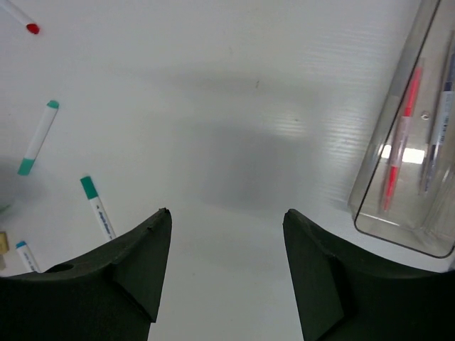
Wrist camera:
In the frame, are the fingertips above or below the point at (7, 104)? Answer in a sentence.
In the frame, the fingertips are below the point at (7, 104).
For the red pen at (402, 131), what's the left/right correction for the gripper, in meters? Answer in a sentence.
The horizontal offset in the image from the tool tip to the red pen at (402, 131) is 0.168 meters to the right.
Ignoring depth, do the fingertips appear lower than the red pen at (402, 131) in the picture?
Yes.
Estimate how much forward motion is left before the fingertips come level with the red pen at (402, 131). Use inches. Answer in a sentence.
Measured along the approach axis, the fingertips are short of the red pen at (402, 131) by 4.9 inches.
